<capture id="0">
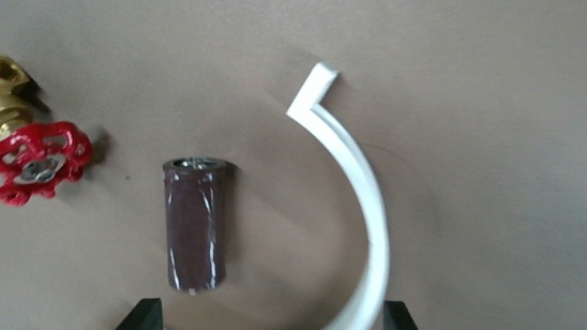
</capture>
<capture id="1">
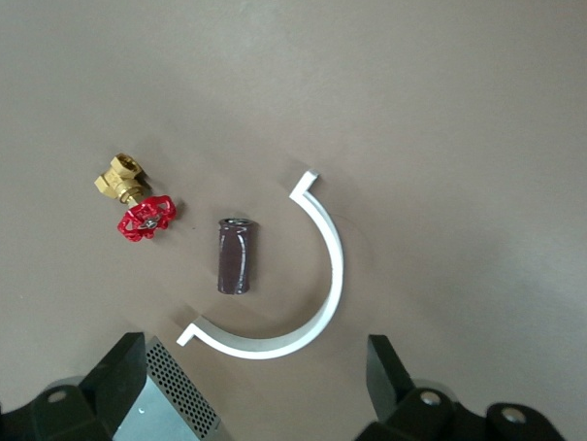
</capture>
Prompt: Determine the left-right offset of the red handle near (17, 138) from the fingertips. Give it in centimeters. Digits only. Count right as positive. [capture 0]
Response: -11.2

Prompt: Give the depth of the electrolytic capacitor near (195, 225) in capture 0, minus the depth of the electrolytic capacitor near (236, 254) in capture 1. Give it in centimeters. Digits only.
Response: -12.1

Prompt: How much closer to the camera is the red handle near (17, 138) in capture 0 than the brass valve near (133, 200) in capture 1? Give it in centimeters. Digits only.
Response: 14.6

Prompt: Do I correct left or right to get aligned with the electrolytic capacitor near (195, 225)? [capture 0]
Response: left

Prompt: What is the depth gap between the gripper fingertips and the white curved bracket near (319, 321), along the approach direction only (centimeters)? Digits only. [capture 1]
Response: 14.7

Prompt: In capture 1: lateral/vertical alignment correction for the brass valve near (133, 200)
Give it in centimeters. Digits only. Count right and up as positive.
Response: [-11.6, +5.8]

